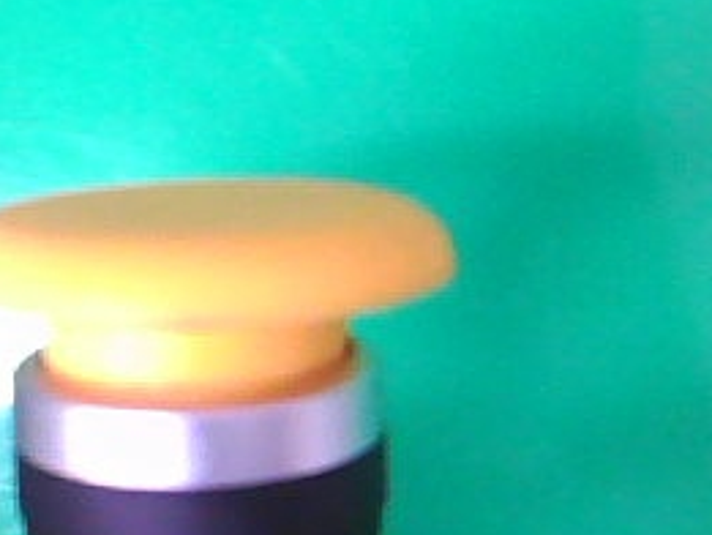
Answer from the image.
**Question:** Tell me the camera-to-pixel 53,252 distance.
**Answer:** approximately 9.5 centimeters

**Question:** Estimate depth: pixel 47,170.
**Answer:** approximately 18.6 centimeters

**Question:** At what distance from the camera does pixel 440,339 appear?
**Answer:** approximately 19.1 centimeters

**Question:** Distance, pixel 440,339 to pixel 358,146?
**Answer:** approximately 2.9 centimeters

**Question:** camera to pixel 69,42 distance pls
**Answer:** approximately 18.7 centimeters

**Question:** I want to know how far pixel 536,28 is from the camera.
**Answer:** approximately 19.3 centimeters

